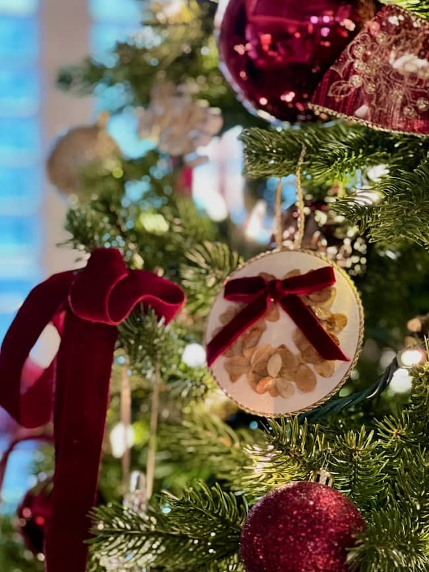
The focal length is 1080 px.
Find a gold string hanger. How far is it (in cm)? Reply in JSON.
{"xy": [298, 206], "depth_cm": 58.9}
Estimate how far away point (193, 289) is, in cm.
66.6
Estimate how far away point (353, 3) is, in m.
0.577
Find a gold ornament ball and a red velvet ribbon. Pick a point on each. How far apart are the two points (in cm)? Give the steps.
Gold ornament ball: at (79, 155), depth ≈ 90.4 cm
Red velvet ribbon: at (287, 301), depth ≈ 55.3 cm
Difference across the image ≈ 19.0 cm
Depth difference = 90.4 − 55.3 = 35.1 cm
Total distance = √(difference across the image² + depth difference²) = √(19.0² + 35.1²) = 39.9 cm
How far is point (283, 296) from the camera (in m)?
0.554
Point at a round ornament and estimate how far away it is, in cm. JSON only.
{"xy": [284, 333], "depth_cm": 55.4}
